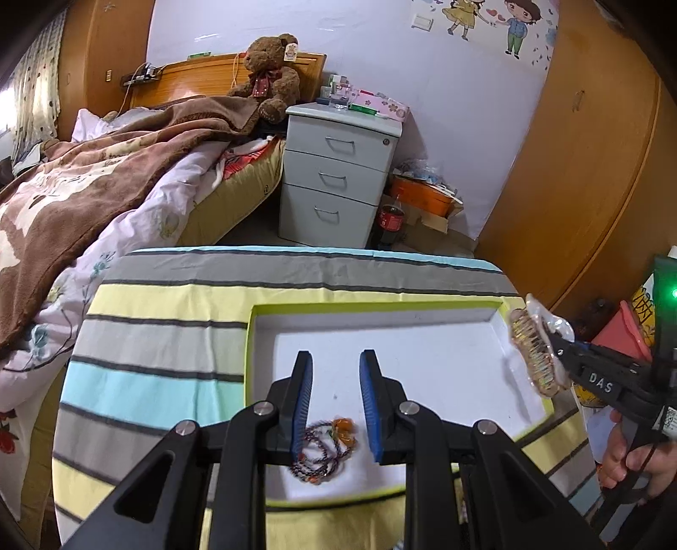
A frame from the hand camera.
Query: What depth would a depth sensor at the camera report for the spot at pixel (503, 322)? Report lengths in millimetres.
Result: 260
Query: Would you say the spot at pixel (397, 275) or the spot at pixel (298, 152) is farther from the camera?
Result: spot at pixel (298, 152)
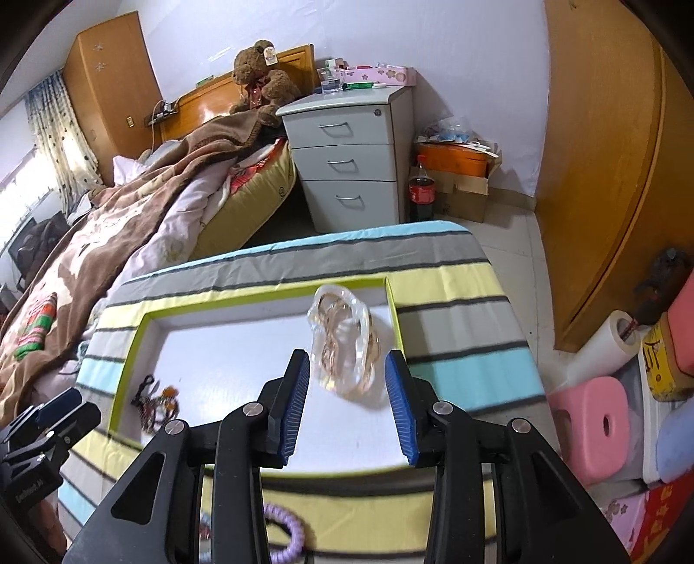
Query: What depth would a depth sensor at the camera report for the spot at pixel (556, 244)? Report lengths in millimetres.
Result: 722
Query: Would you say the spot at pixel (507, 203) or the spot at pixel (353, 415) is farther from the camera?
Result: spot at pixel (507, 203)
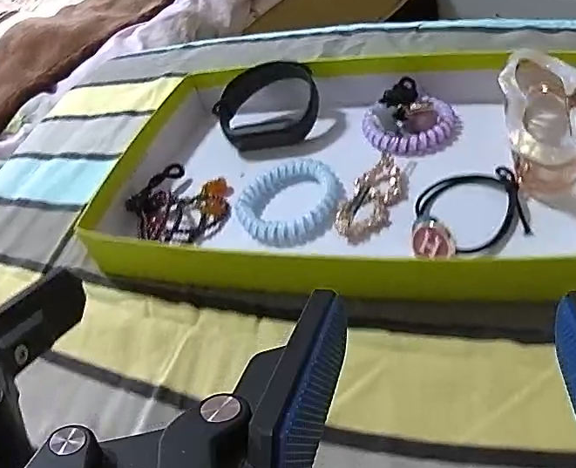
Query: What depth would a depth sensor at the camera report for the spot at pixel (358, 249)? Report lengths in millimetres.
Result: 248
Query: Would you say the spot at pixel (331, 22) or the spot at pixel (453, 153) is farther from the camera?
Result: spot at pixel (331, 22)
